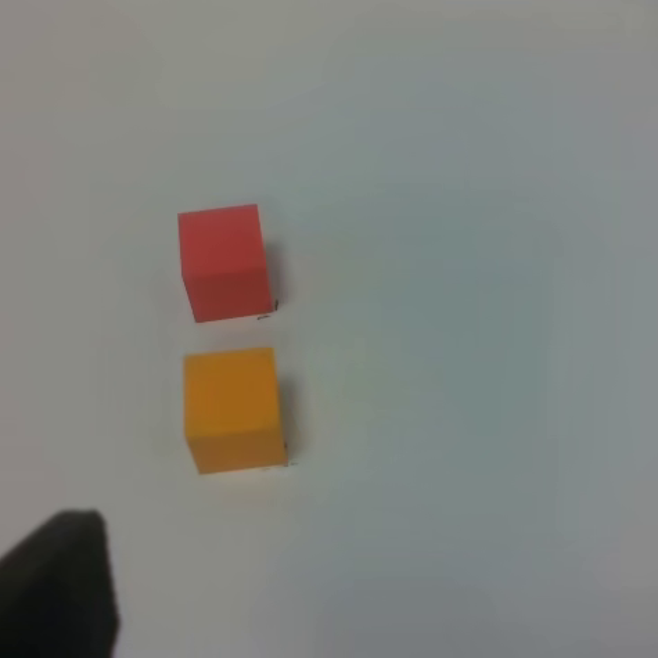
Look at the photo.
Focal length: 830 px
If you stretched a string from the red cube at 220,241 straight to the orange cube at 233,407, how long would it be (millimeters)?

91 millimeters

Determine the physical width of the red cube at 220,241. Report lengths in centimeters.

4.0 centimeters

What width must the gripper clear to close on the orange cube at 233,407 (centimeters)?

4.0 centimeters

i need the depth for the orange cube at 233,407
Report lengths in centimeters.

35.4 centimeters

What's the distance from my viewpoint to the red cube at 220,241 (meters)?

0.403 meters

